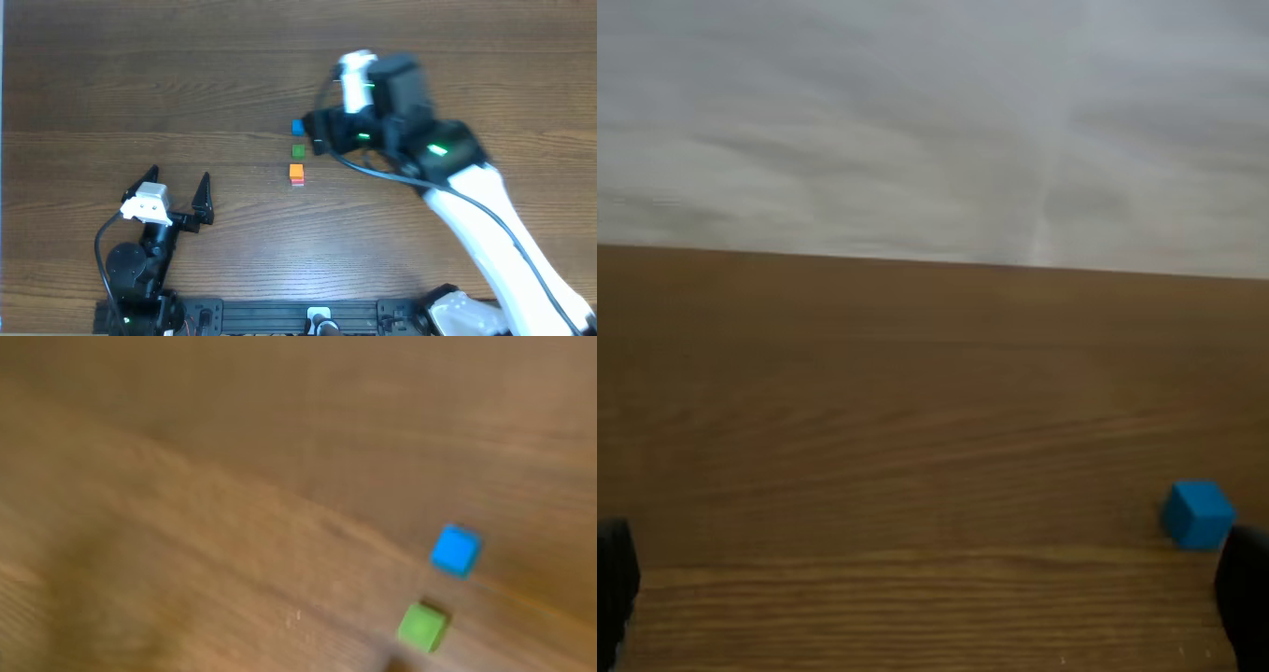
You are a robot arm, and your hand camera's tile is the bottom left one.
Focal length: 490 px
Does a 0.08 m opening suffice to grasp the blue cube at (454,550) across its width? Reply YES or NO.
YES
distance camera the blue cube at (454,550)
Along the camera's viewing axis, the blue cube at (454,550) is 0.354 m out.
